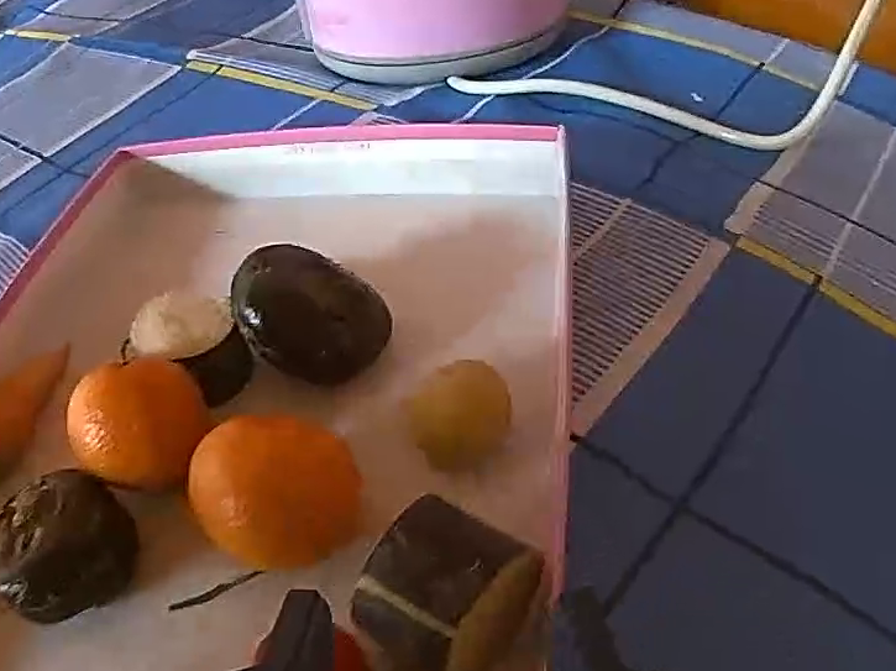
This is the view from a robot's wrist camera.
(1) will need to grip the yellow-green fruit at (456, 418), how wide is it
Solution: 1.1 inches
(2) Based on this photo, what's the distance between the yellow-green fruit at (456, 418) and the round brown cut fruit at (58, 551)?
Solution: It's about 4.1 inches.
